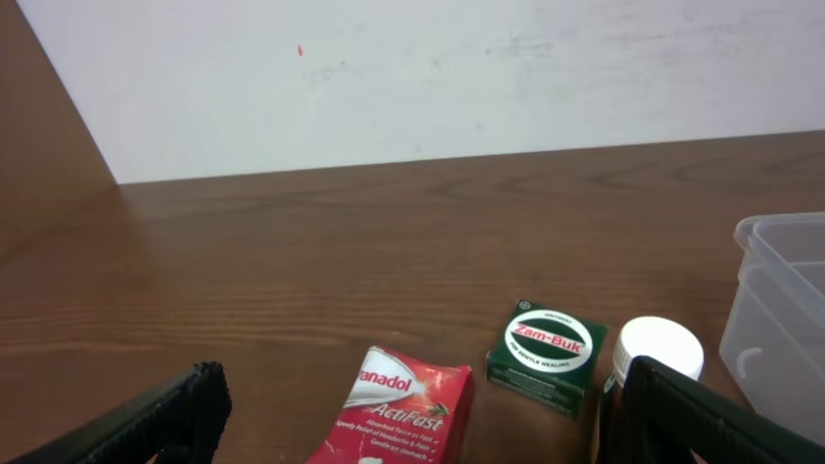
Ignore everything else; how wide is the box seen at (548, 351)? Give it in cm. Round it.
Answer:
6
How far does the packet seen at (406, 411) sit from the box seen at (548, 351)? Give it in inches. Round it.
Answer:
4
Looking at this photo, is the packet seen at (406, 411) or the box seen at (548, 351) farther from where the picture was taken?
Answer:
box
